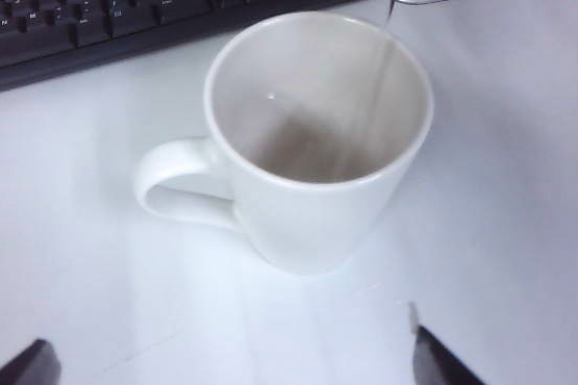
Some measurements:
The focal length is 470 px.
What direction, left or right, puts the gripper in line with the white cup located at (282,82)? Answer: Right
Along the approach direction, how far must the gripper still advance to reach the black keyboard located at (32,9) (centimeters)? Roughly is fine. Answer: 28 centimeters
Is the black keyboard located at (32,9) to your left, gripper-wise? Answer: Yes
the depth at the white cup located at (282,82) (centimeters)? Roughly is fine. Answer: 22 centimeters
